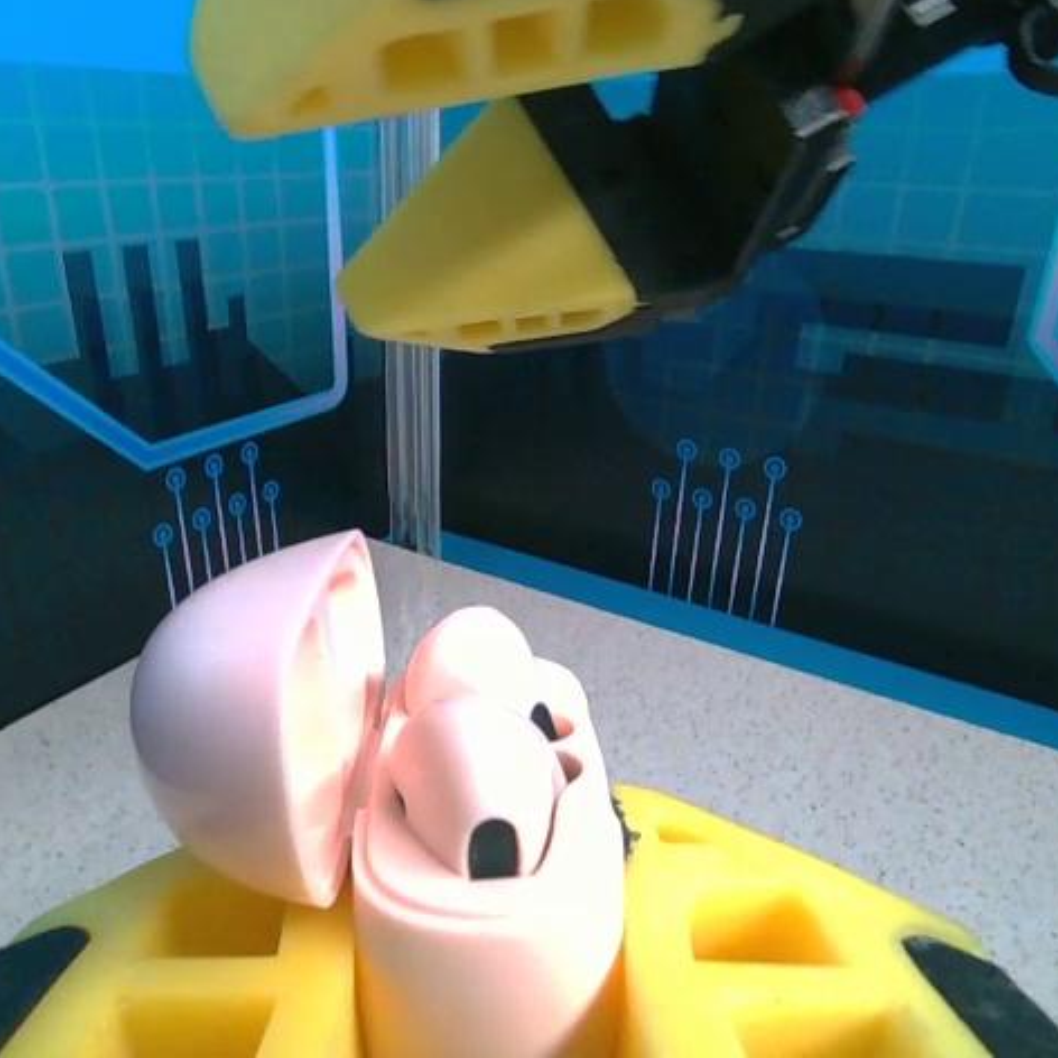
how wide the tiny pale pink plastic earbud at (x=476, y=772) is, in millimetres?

13

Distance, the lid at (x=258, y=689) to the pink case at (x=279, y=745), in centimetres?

0.4

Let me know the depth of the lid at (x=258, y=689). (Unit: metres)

0.059

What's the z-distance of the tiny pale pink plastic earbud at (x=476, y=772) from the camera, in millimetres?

60

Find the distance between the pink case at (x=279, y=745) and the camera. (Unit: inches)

2.3

